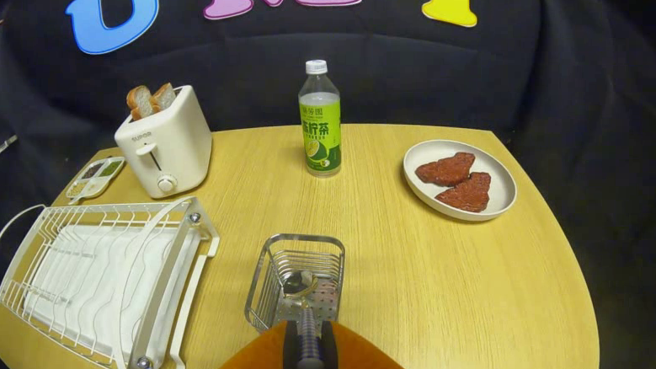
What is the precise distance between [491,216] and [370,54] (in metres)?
0.488

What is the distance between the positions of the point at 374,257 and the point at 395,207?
0.332ft

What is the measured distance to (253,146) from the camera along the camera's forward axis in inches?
21.48

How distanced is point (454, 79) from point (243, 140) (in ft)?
1.835

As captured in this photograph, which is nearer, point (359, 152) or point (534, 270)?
point (534, 270)

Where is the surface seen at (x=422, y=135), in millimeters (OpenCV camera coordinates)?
(200, -124, 557)

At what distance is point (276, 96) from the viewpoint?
64.0cm

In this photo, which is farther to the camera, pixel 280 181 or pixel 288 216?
pixel 280 181

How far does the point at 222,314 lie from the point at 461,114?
77.8 cm

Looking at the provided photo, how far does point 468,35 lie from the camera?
0.542 m

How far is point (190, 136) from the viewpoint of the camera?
1.371 feet

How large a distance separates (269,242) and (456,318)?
0.715 ft

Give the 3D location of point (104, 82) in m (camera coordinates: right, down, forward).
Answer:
(-0.615, -0.361, 0.531)

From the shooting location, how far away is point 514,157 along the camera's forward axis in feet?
2.526

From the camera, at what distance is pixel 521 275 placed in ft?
0.893

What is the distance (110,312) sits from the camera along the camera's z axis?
0.244 metres

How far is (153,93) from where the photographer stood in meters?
0.586

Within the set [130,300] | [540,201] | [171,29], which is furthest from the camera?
[171,29]

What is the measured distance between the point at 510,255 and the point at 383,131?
0.381 metres

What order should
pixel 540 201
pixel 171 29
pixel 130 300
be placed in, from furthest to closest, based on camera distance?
pixel 171 29
pixel 540 201
pixel 130 300

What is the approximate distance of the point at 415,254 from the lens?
0.318 m

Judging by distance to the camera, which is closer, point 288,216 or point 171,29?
point 288,216

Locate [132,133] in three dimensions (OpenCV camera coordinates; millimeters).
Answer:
(-295, -101, 340)
